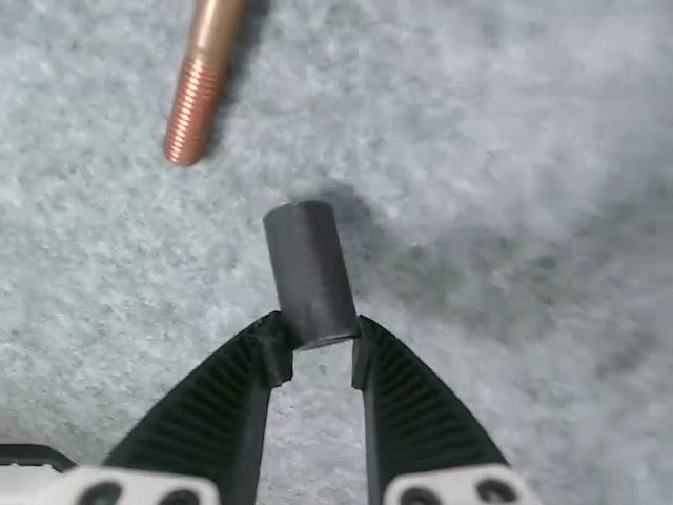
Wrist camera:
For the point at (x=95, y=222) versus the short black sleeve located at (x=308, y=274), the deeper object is the point at (x=95, y=222).
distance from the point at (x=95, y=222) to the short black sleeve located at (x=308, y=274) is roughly 3 in
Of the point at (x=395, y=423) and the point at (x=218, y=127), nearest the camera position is the point at (x=395, y=423).
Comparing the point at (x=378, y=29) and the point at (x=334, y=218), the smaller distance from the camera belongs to the point at (x=378, y=29).
